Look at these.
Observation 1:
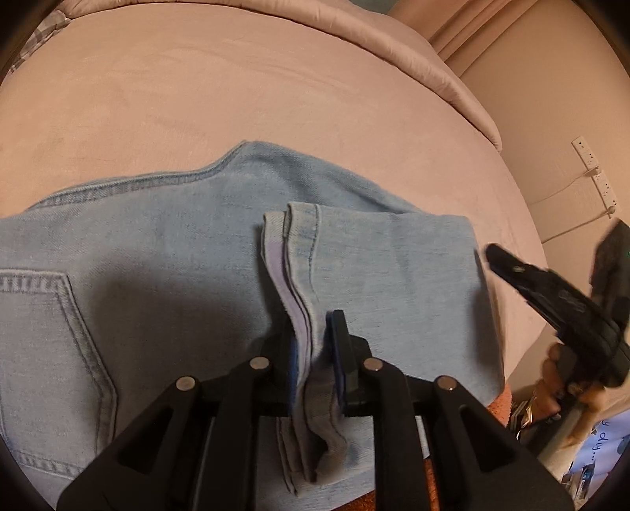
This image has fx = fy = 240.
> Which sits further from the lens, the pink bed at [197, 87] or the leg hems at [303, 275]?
the pink bed
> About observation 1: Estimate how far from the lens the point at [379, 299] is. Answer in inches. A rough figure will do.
about 5 inches
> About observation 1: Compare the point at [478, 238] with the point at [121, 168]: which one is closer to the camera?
the point at [121, 168]
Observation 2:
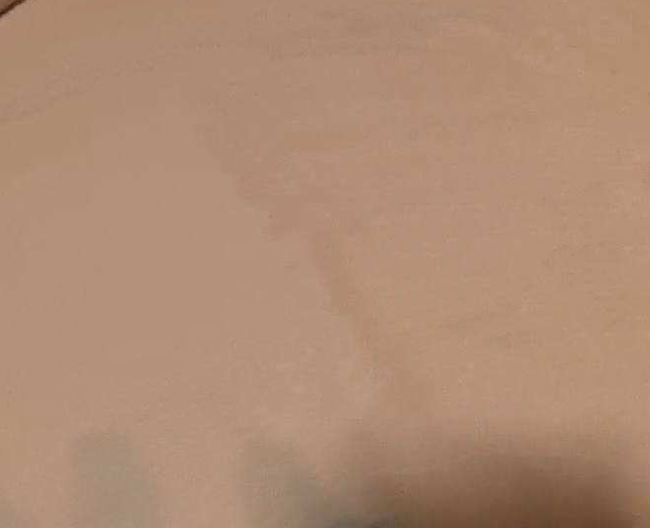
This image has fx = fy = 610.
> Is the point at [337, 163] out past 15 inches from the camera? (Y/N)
N
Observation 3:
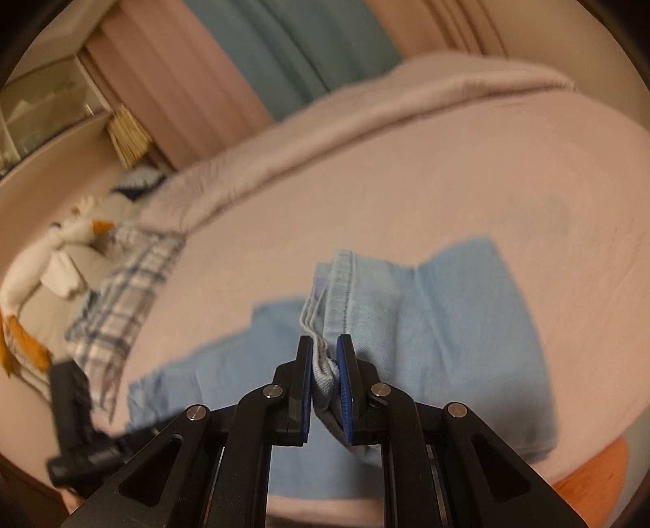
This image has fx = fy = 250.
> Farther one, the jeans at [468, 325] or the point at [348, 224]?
the point at [348, 224]
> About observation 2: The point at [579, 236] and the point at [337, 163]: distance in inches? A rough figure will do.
about 3 inches
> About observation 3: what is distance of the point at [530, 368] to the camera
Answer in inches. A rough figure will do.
about 5 inches
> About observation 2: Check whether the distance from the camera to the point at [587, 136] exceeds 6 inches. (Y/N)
Y
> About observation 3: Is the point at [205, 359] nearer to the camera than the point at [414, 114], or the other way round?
the point at [205, 359]
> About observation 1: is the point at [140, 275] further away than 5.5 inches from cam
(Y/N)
N
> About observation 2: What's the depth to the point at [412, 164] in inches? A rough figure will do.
about 8 inches
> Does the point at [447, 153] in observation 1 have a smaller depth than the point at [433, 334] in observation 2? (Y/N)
N
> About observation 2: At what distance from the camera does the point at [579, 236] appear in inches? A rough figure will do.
about 7 inches
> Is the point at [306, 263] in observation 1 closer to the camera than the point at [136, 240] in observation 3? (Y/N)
Y
